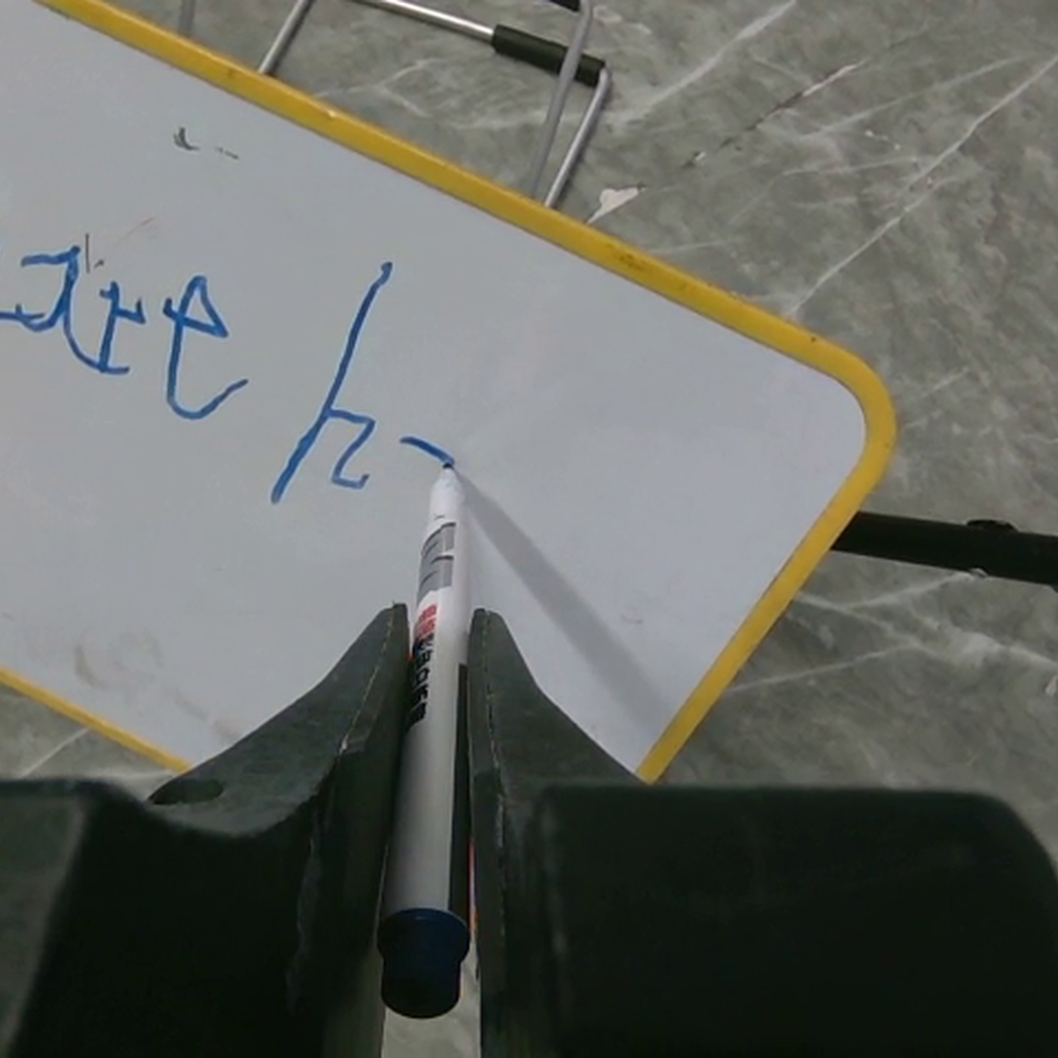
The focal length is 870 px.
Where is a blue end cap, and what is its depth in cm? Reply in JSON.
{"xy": [422, 942], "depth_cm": 8.9}
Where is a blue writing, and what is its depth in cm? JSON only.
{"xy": [329, 413], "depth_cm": 21.0}
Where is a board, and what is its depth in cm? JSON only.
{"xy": [128, 342], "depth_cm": 21.6}
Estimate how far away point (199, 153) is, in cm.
19.0
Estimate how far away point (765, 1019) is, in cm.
2.9
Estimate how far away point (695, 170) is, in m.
0.37
